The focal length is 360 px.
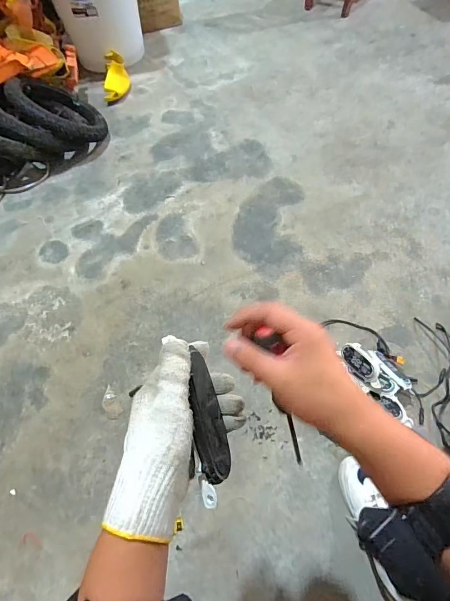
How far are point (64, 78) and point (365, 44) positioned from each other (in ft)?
4.678

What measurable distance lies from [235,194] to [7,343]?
2.827 feet

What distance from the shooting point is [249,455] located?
33.03 inches

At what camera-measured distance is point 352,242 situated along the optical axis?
44.88 inches

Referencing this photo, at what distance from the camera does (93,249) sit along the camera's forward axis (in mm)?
1182

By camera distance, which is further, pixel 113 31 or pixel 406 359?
pixel 113 31

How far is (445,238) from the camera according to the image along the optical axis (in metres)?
1.134

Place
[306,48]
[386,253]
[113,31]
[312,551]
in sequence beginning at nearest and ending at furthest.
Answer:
[312,551] < [386,253] < [113,31] < [306,48]

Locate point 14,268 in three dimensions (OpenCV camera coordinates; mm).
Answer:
(-671, -102, 1153)

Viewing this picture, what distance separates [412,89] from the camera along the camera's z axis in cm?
154.4

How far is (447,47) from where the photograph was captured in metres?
1.708

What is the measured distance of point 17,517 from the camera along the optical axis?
2.645 ft

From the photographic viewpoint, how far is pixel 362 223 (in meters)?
1.176

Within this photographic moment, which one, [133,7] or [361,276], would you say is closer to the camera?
[361,276]

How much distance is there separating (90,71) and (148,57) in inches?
11.45

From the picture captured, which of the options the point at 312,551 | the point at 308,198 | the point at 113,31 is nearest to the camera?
the point at 312,551

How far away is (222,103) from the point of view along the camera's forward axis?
1570mm

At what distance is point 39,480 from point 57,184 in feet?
3.345

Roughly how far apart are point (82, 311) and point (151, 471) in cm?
87.2

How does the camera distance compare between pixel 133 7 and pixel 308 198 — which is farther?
pixel 133 7

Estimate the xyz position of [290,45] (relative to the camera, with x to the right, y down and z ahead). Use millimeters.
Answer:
(338, -1312, 1860)

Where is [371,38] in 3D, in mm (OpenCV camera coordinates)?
(727, -1299, 1797)

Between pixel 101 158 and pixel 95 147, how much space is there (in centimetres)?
7.4
